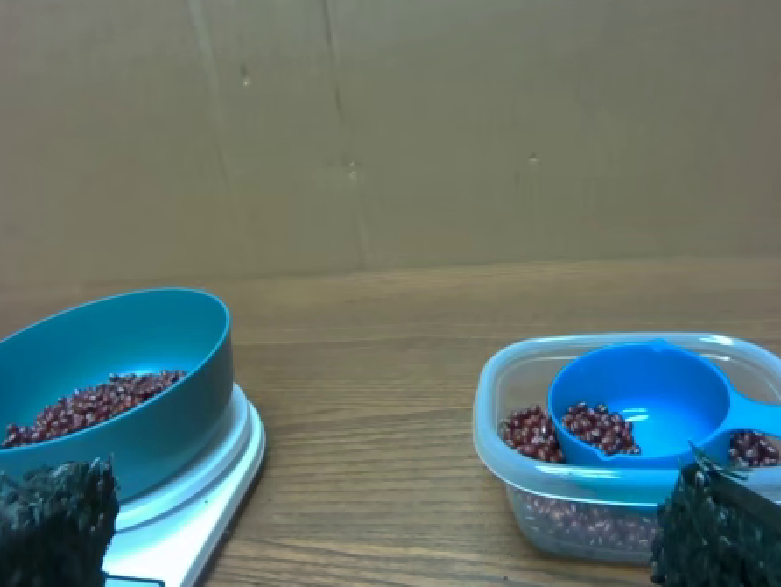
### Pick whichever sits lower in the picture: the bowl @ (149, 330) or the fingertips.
the fingertips

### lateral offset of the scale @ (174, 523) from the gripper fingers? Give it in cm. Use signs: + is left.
+12

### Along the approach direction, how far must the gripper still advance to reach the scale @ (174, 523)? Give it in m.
0.16

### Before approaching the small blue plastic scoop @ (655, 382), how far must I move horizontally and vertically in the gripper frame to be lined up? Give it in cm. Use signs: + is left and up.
[-14, -11]

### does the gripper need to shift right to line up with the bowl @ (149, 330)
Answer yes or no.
no

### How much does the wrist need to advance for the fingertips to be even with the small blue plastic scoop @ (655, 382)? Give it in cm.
20

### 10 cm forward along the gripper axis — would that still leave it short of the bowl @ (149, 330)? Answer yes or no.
yes

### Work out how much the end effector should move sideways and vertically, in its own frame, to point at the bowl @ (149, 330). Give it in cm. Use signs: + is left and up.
[+18, -13]

